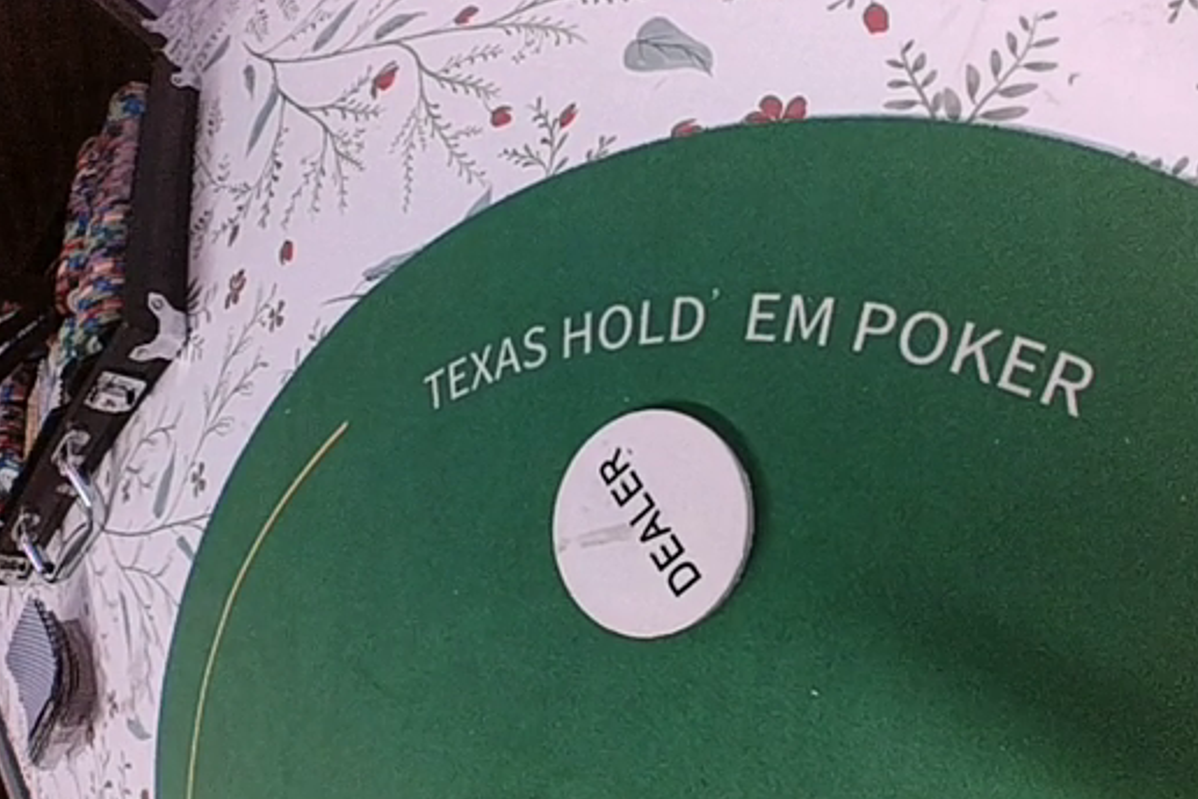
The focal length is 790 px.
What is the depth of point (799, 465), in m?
0.15
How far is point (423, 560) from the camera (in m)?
0.20
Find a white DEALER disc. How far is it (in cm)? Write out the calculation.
Location: (651, 526)
Edges: (652, 409), (652, 637)
Apparent size = 637 - 409 = 228 px
Actual size ≈ 4.7 cm
Depth = focal length * actual size / apparent size = 790 * 4.7 / 228 = 16.3 cm
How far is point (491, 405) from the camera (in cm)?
19.2
